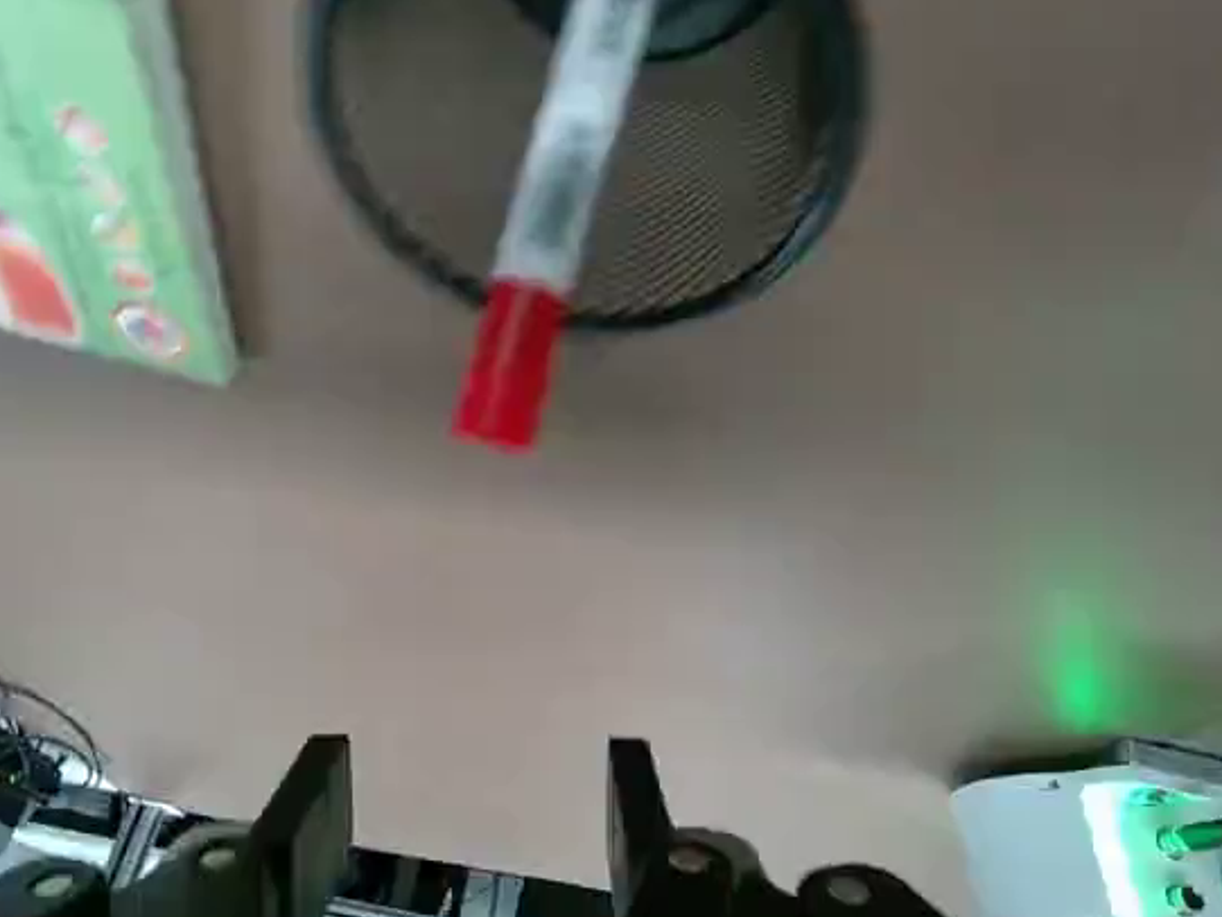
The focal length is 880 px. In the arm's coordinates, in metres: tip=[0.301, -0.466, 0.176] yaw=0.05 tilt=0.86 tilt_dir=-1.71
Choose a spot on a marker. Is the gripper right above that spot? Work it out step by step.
Marker: pixel (559, 179)
Spot straight below the gripper: (630, 169)
Error right in the picture ≈ -0.010 m
Error up in the picture ≈ 0.035 m
Picture right, in the arm's axes = (cos(yaw), sin(yaw)) = (cos(0.05), sin(0.05)) = (0.999, 0.050)
Picture up, in the arm's axes = (-sin(yaw), cos(yaw)) = (-0.050, 0.999)
Move = error right * picture right + error up * picture up = -0.010 * (0.999, 0.050) + 0.035 * (-0.050, 0.999) = (-0.012, 0.034) m
Target = tip + move = (0.301, -0.466) + (-0.012, 0.034) = (0.289, -0.432) m
Length of the move = sqrt((-0.012)^2 + 0.034^2) = 0.036 m
Lined up (within 0.02 m)? 0.036 >= 0.02, so no
